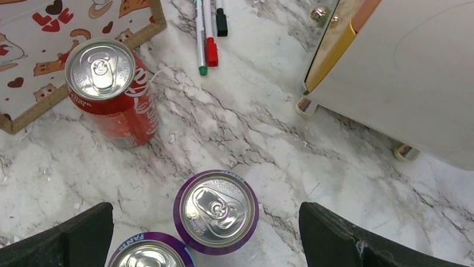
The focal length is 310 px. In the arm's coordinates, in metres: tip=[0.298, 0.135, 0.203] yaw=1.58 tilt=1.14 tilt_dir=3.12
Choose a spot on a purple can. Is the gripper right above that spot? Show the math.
Purple can: pixel (216, 212)
Spot straight below the gripper: (202, 222)
Error right in the picture ≈ 0.010 m
Error up in the picture ≈ 0.008 m
Picture right, in the arm's axes = (cos(yaw), sin(yaw)) = (cos(1.58), sin(1.58)) = (-0.009, 1.000)
Picture up, in the arm's axes = (-sin(yaw), cos(yaw)) = (-1.000, -0.009)
Move = error right × picture right + error up × picture up = 0.010 × (-0.009, 1.000) + 0.008 × (-1.000, -0.009) = (-0.008, 0.010) m
Target = tip + move = (0.298, 0.135) + (-0.008, 0.010) = (0.290, 0.145) m
Distance to move = √((-0.008)² + 0.010²) = 0.013 m
Lined up (within 0.02 m)? 0.013 < 0.02, so yes
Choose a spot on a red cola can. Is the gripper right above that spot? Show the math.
Red cola can: pixel (108, 82)
Spot straight below the gripper: (202, 222)
Error right in the picture ≈ -0.073 m
Error up in the picture ≈ 0.107 m
Picture right, in the arm's axes = (cos(yaw), sin(yaw)) = (cos(1.58), sin(1.58)) = (-0.009, 1.000)
Picture up, in the arm's axes = (-sin(yaw), cos(yaw)) = (-1.000, -0.009)
Move = error right × picture right + error up × picture up = -0.073 × (-0.009, 1.000) + 0.107 × (-1.000, -0.009) = (-0.106, -0.074) m
Target = tip + move = (0.298, 0.135) + (-0.106, -0.074) = (0.192, 0.061) m
Distance to move = √((-0.106)² + (-0.074)²) = 0.129 m
Lined up (within 0.02 m)? 0.129 ≥ 0.02, so no
